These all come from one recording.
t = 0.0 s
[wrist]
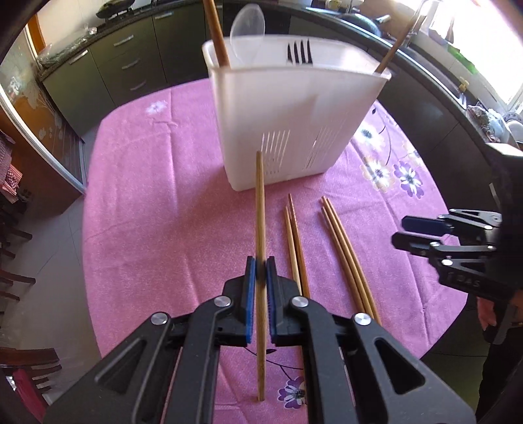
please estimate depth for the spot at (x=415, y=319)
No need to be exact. 18 centimeters.
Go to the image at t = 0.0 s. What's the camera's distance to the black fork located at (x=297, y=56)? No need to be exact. 14 centimeters.
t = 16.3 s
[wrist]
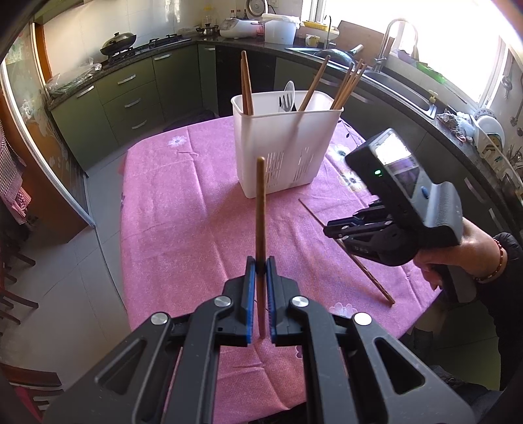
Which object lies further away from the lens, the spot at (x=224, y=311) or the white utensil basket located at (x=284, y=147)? The white utensil basket located at (x=284, y=147).
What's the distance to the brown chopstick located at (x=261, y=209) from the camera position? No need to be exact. 13 centimeters.
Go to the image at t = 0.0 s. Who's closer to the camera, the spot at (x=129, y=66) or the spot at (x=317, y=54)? The spot at (x=317, y=54).
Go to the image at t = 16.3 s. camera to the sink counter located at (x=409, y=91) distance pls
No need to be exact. 71 centimeters.
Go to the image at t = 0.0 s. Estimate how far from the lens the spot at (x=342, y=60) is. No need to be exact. 14 centimeters.
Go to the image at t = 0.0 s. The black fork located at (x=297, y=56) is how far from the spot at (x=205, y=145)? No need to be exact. 17 centimeters.
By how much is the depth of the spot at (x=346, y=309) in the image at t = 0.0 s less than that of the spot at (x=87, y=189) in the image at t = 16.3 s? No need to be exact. 100 centimeters.
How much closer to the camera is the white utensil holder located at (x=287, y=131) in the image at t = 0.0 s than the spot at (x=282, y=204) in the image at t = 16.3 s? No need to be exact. 18 centimeters.
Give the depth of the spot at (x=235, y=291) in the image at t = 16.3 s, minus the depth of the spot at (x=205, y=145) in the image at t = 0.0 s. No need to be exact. -17 centimeters.
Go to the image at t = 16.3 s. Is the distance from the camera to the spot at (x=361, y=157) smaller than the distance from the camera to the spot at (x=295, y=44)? Yes.
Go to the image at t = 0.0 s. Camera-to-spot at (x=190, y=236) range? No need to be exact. 21 centimeters.
